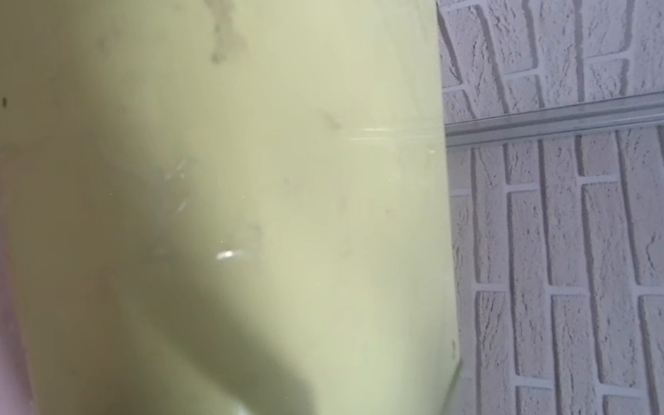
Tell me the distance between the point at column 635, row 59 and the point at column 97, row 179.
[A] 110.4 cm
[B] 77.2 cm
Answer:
[B] 77.2 cm
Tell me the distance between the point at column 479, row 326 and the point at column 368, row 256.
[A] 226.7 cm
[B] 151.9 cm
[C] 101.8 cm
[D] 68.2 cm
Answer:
[D] 68.2 cm
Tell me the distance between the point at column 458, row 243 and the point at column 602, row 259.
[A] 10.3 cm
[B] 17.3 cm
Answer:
[B] 17.3 cm
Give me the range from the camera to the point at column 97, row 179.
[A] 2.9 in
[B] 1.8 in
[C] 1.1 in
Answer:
[A] 2.9 in
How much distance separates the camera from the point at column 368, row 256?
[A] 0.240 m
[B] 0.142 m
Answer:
[B] 0.142 m
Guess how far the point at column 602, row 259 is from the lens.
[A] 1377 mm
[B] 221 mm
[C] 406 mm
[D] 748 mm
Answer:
[D] 748 mm
